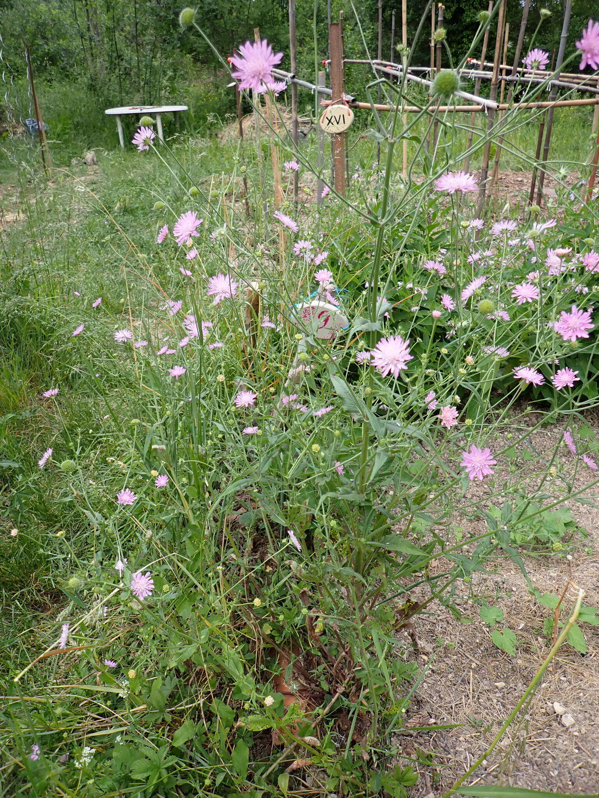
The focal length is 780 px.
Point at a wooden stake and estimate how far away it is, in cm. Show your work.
Pixel: (338, 96)
Edges: (335, 22), (339, 193)
Apparent span = sqrt((339 - 335)**2 + (193 - 22)**2) = 171 px
Physical span ~ 95.1 cm
Distance = focal length * physical span / apparent span = 780 * 95.1 / 171 = 433.8 cm
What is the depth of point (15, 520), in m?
3.248
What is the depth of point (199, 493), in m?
2.695
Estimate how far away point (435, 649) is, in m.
2.897
